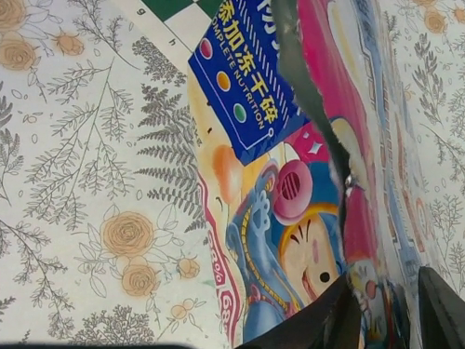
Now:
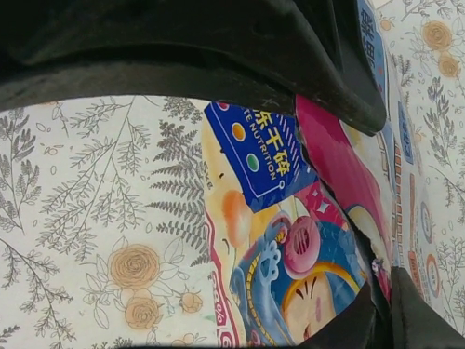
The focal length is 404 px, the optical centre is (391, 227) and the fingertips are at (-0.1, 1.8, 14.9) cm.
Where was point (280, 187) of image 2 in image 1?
[269, 135]
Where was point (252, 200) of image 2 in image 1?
[242, 153]
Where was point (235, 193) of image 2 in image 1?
[225, 147]
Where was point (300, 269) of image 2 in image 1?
[292, 214]
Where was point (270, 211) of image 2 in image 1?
[260, 162]
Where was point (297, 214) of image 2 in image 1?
[285, 159]
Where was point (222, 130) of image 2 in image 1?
[208, 81]
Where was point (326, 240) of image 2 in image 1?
[319, 181]
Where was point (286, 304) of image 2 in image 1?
[283, 252]
